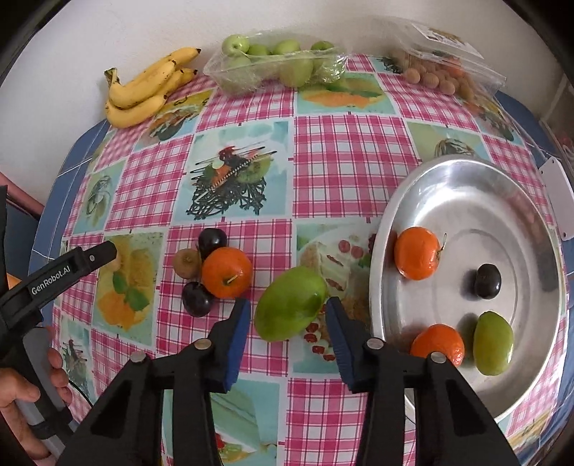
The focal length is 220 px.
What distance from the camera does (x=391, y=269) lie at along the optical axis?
0.14m

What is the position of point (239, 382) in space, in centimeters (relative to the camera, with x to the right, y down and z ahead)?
(-3.6, 10.6, 14.6)

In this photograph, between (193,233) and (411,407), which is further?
(193,233)

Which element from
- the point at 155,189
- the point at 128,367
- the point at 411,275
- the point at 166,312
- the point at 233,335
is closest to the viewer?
the point at 128,367

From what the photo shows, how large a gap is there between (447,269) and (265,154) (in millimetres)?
199

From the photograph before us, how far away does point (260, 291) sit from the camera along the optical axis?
167 mm

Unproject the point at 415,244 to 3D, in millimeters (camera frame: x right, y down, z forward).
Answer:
(84, -1, 126)

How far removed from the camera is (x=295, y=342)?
15.1 cm

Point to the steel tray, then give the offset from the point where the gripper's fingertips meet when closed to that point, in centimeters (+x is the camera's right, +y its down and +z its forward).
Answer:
(466,179), offset (16.6, -9.8, 1.6)

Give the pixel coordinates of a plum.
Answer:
(487, 280)

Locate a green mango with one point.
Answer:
[492, 348]

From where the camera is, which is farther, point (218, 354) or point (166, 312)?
point (166, 312)

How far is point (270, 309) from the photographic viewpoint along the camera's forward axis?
132 millimetres

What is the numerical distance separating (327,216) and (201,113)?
23.3cm

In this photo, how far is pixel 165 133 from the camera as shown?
250mm

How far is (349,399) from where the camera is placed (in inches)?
5.12

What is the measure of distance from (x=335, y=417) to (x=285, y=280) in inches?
4.51

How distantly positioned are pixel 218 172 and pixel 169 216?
6.8cm

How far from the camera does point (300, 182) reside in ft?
0.62

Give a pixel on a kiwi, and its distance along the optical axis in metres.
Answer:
[187, 264], 0.159 metres

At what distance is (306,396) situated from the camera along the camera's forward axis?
0.14 meters
